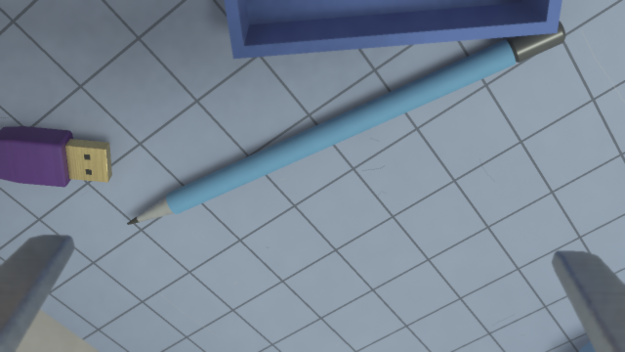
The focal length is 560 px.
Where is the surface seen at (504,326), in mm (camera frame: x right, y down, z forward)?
(76, 59, 222)

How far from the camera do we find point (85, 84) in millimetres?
165

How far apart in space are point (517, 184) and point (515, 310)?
0.06 meters

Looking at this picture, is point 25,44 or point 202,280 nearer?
point 25,44

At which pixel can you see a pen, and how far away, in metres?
[355, 121], 0.165 metres

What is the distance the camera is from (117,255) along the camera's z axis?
0.20 m

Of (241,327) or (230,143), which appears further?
(241,327)

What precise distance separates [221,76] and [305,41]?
0.04 m

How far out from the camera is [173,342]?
223mm

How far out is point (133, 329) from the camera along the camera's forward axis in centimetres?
21.9

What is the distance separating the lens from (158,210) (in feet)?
0.60

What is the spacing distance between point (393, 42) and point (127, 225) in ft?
0.36

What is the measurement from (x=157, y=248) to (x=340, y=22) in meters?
0.10

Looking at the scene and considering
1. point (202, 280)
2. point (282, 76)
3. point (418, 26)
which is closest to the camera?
point (418, 26)

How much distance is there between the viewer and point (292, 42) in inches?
5.45

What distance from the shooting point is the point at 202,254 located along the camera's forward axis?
0.655ft

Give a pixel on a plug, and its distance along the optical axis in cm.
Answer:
[51, 156], 16.6 cm

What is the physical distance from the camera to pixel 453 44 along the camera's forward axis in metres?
0.16

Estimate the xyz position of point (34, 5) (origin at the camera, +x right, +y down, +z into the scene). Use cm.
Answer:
(-7.6, -4.6, 15.3)
